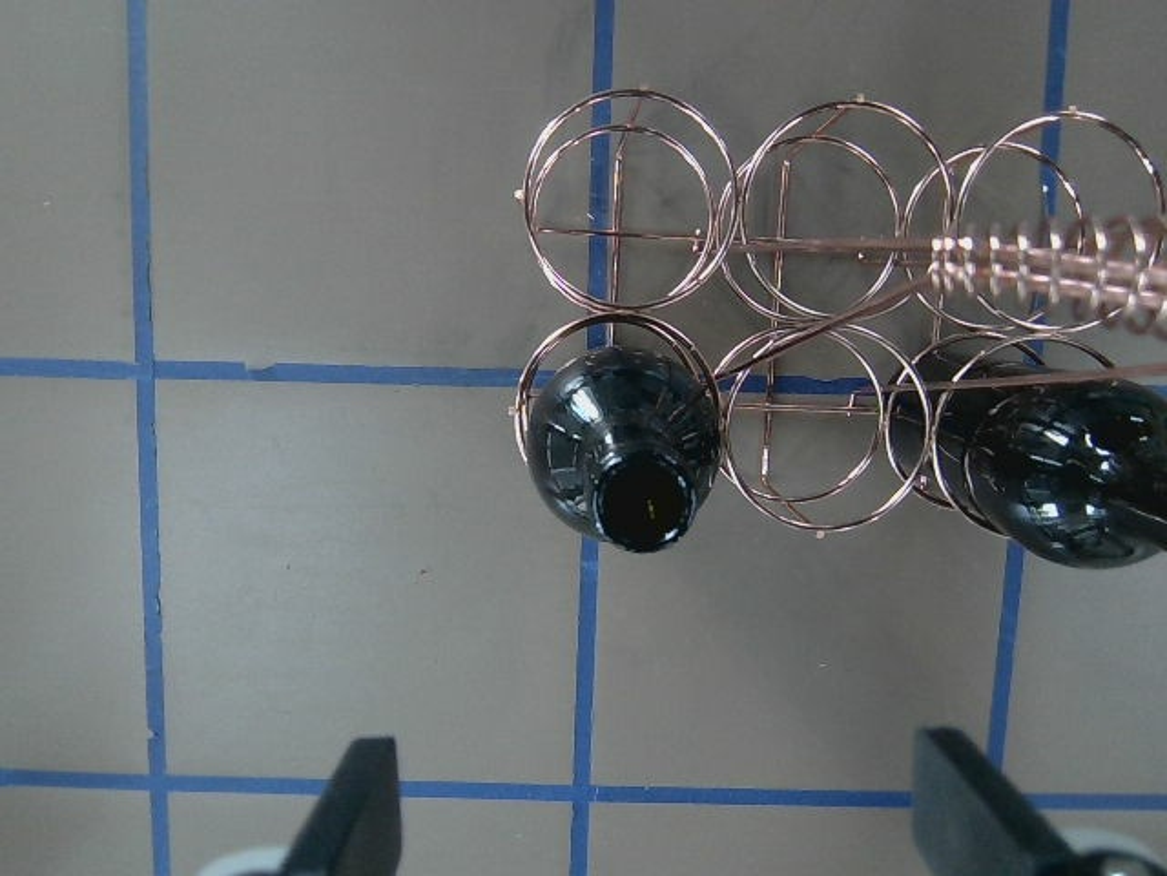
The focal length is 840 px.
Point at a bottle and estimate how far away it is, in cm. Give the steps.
Pixel: (617, 391)
Endpoints: (532, 409), (712, 478)
Size in the image = sqrt((712 - 532)**2 + (478 - 409)**2) = 193 px
Actual size ~ 6.9 cm
Depth = focal length * actual size / size in the image = 840 * 6.9 / 193 = 30.0 cm
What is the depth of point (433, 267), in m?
0.450
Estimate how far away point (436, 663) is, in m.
0.478
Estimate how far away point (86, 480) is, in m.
0.464
